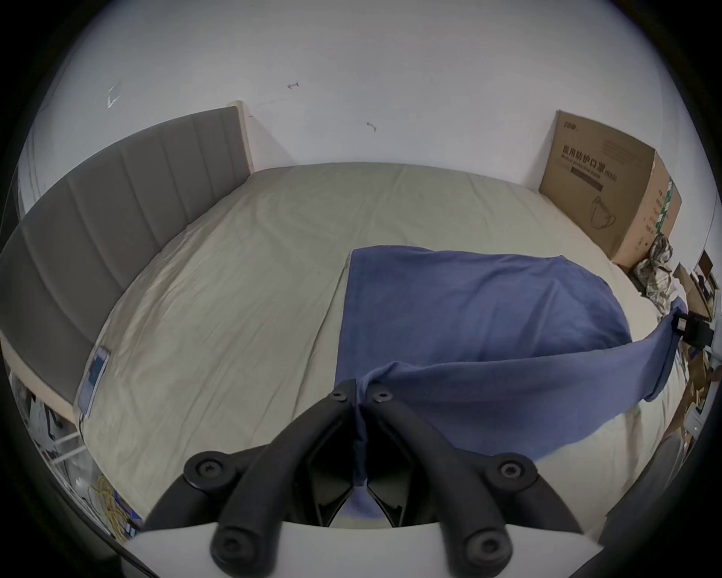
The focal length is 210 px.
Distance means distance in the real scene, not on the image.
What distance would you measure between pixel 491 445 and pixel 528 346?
0.145 meters

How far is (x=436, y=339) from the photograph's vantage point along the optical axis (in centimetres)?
24.4

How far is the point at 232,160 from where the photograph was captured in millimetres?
680

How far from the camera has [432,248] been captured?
373 mm

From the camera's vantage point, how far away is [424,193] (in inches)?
22.26

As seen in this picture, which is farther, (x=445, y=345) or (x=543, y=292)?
(x=543, y=292)

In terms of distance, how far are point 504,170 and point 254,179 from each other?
3.824ft

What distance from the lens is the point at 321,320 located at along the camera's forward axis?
0.875 ft

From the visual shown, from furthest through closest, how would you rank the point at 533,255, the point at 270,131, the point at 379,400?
the point at 270,131 → the point at 533,255 → the point at 379,400

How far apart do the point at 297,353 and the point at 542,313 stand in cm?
35.7

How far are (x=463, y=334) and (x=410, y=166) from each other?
818 mm

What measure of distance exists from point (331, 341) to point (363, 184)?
0.534m

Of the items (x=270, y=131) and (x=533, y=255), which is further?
(x=270, y=131)

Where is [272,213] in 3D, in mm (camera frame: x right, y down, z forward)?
(-225, -193, 487)

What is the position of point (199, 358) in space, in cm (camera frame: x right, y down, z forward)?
(-21.5, 9.1, 22.0)

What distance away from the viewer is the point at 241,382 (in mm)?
205

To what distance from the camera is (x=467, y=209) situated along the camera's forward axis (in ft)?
1.649

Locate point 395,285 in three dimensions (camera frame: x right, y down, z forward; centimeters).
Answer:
(4.9, -0.7, 30.7)

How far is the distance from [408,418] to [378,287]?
0.238m

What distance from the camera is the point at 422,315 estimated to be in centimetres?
26.9

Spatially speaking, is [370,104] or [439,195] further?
[370,104]

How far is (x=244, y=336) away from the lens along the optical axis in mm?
248

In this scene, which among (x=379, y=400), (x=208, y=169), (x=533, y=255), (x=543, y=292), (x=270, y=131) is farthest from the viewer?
(x=270, y=131)
